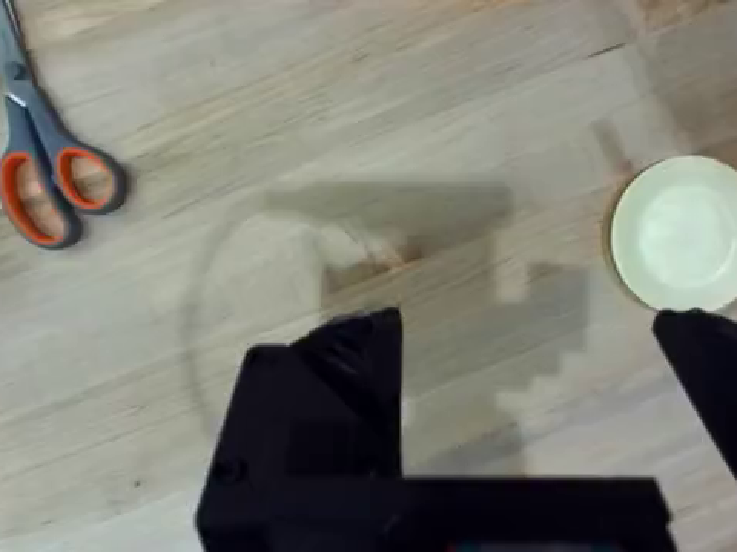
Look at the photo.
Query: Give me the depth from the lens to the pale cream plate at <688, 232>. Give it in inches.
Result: 15.5
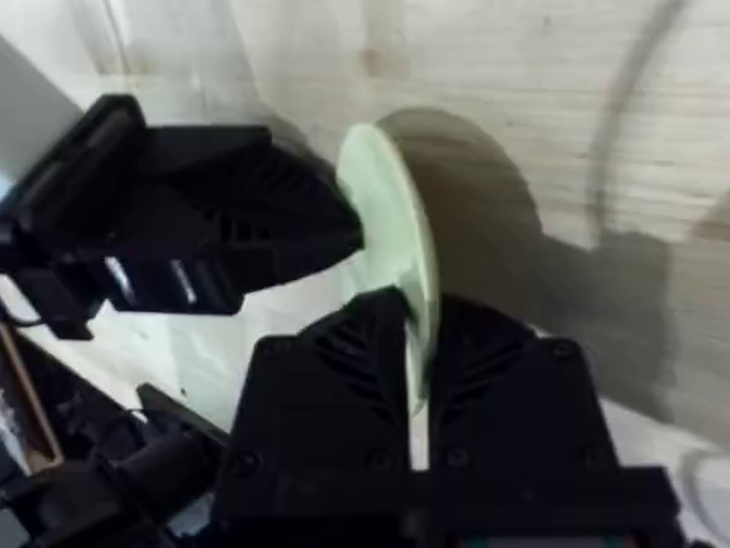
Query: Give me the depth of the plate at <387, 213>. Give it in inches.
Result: 8.2
